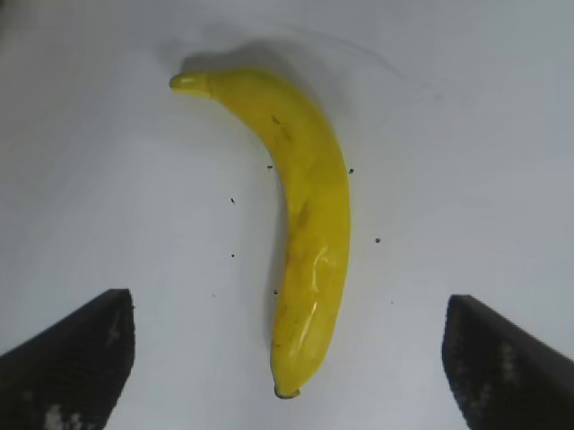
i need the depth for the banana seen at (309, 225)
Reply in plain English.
Roughly 23.3 cm.
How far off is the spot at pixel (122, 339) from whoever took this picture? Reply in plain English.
Estimated at 11.2 cm.
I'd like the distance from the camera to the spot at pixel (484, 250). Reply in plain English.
Its depth is about 26.5 cm.
